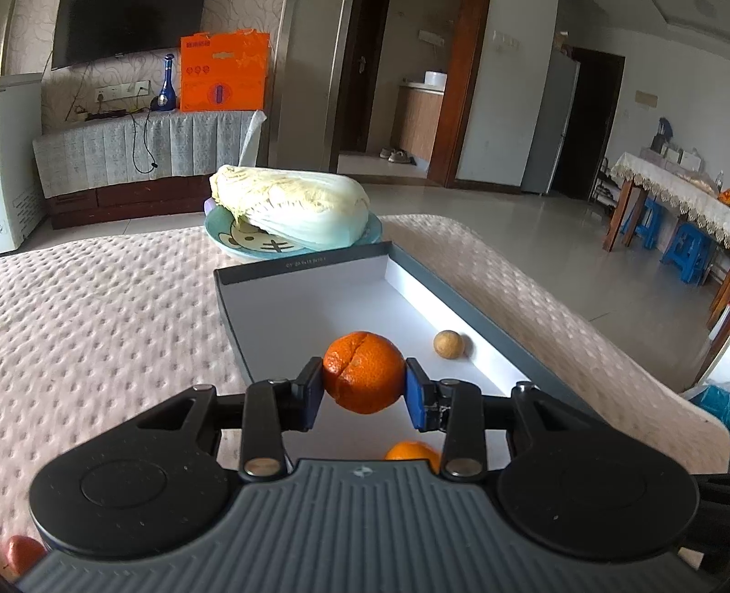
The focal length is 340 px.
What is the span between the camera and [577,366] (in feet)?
0.891

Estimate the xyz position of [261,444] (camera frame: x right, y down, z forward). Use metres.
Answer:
(-0.022, 0.034, 0.066)

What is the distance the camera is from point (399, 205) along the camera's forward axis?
6.926 feet

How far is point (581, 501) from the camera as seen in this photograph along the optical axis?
0.140ft

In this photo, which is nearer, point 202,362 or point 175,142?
point 202,362

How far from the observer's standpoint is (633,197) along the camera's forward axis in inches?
84.07

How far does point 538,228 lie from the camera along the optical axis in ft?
7.282

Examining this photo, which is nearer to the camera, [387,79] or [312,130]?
[312,130]

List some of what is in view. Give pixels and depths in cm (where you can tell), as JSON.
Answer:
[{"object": "pink quilted bed", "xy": [114, 310], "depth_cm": 25.0}, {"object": "cabbage", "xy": [292, 205], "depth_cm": 34.0}, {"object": "cartoon plate", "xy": [256, 242]}, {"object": "grey box tray", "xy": [301, 265], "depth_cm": 29.3}, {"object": "small brown round fruit", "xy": [448, 345], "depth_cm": 25.4}, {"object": "mandarin", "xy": [364, 379], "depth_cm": 13.3}]

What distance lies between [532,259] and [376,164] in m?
1.673

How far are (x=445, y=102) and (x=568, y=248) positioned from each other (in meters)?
1.436

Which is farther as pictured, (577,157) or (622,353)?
(577,157)

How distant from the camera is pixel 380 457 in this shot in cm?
18.4

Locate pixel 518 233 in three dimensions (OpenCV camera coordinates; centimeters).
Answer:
(100.7, -34.4, 204.5)

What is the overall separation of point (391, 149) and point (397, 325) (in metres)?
3.251

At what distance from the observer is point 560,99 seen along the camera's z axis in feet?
8.103

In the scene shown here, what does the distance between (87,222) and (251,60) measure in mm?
1139

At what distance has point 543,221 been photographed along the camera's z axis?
239.5 cm
